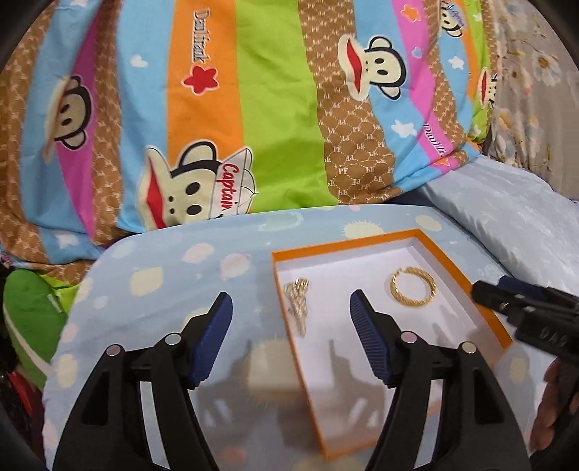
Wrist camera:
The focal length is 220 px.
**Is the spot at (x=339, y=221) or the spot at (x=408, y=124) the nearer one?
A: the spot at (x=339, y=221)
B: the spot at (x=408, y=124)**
A

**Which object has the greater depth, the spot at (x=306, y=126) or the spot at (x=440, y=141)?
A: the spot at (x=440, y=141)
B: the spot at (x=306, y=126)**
A

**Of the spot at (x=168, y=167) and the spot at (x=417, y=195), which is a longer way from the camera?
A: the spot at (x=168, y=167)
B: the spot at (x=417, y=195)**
B

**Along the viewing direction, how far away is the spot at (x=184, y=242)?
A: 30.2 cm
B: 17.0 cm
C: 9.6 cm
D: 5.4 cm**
A

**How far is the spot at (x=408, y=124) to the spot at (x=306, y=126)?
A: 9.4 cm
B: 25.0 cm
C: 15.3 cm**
B

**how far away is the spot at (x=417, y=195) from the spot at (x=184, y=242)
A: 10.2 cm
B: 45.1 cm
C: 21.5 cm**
B

